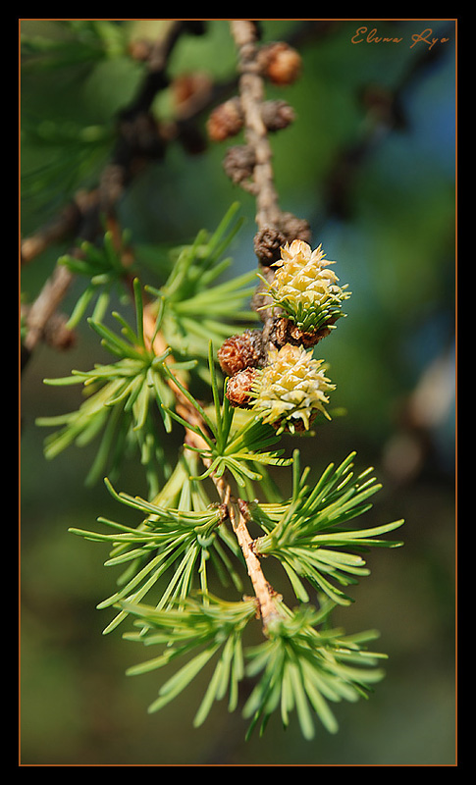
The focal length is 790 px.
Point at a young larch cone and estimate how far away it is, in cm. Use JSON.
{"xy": [306, 287], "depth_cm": 13.2}
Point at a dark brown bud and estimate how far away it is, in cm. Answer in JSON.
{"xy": [295, 335], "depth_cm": 13.5}
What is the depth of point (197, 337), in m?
0.172
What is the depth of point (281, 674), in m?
0.120
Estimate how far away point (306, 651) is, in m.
0.124
